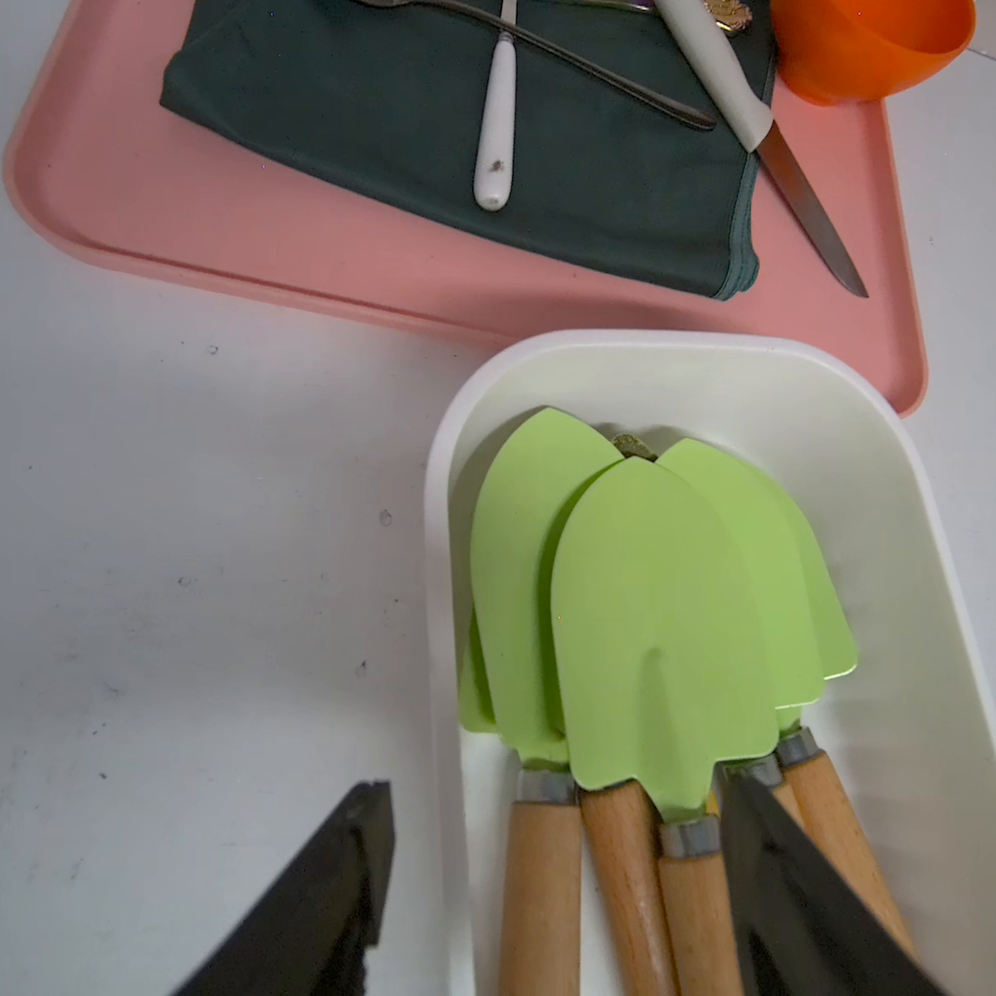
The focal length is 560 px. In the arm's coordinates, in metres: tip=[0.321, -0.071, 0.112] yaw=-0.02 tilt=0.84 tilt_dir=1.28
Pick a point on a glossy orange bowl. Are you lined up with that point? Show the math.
Glossy orange bowl: at (866, 41)
Where the gripper would land if it went straight down: (475, 748)
Offset right in the image ~ 0.164 m
Offset up in the image ~ 0.289 m
Image right, in the arm's axes = (cos(yaw), sin(yaw)) = (cos(-0.02), sin(-0.02)) = (1.000, -0.020)
Image up, in the arm's axes = (-sin(yaw), cos(yaw)) = (0.020, 1.000)
Move = offset right * image right + offset up * image up = 0.164 * (1.000, -0.020) + 0.289 * (0.020, 1.000) = (0.170, 0.286) m
Goal = tip + move = (0.321, -0.071) + (0.170, 0.286) = (0.491, 0.215) m
Distance to move = sqrt(0.170**2 + 0.286**2) = 0.333 m
Lined up (within 0.02 m)? 0.333 >= 0.02, so no
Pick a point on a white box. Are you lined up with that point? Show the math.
White box: at (936, 603)
Where the gripper would land if it went straight down: (475, 748)
Offset right in the image ~ 0.134 m
Offset up in the image ~ 0.040 m
Image right, in the arm's axes = (cos(yaw), sin(yaw)) = (cos(-0.02), sin(-0.02)) = (1.000, -0.020)
Image up, in the arm's axes = (-sin(yaw), cos(yaw)) = (0.020, 1.000)
Move = offset right * image right + offset up * image up = 0.134 * (1.000, -0.020) + 0.040 * (0.020, 1.000) = (0.135, 0.037) m
Goal = tip + move = (0.321, -0.071) + (0.135, 0.037) = (0.456, -0.034) m
Distance to move = sqrt(0.135**2 + 0.037**2) = 0.140 m
Lined up (within 0.02 m)? 0.140 >= 0.02, so no
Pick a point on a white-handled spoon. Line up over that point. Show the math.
White-handled spoon: at (495, 129)
Where the gripper would land if it went straight down: (475, 748)
Offset right in the image ~ -0.004 m
Offset up in the image ~ 0.230 m
Image right, in the arm's axes = (cos(yaw), sin(yaw)) = (cos(-0.02), sin(-0.02)) = (1.000, -0.020)
Image up, in the arm's axes = (-sin(yaw), cos(yaw)) = (0.020, 1.000)
Move = offset right * image right + offset up * image up = -0.004 * (1.000, -0.020) + 0.230 * (0.020, 1.000) = (0.001, 0.230) m
Goal = tip + move = (0.321, -0.071) + (0.001, 0.230) = (0.322, 0.159) m
Distance to move = sqrt(0.001**2 + 0.230**2) = 0.230 m
Lined up to begin with (within 0.02 m)? 0.230 >= 0.02, so no
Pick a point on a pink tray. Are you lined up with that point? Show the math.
Pink tray: at (290, 261)
Where the gripper would land if it went straight down: (475, 748)
Offset right in the image ~ -0.078 m
Offset up in the image ~ 0.162 m
Image right, in the arm's axes = (cos(yaw), sin(yaw)) = (cos(-0.02), sin(-0.02)) = (1.000, -0.020)
Image up, in the arm's axes = (-sin(yaw), cos(yaw)) = (0.020, 1.000)
Move = offset right * image right + offset up * image up = -0.078 * (1.000, -0.020) + 0.162 * (0.020, 1.000) = (-0.075, 0.164) m
Goal = tip + move = (0.321, -0.071) + (-0.075, 0.164) = (0.246, 0.093) m
Distance to move = sqrt((-0.075)**2 + 0.164**2) = 0.180 m
Lined up (within 0.02 m)? 0.180 >= 0.02, so no
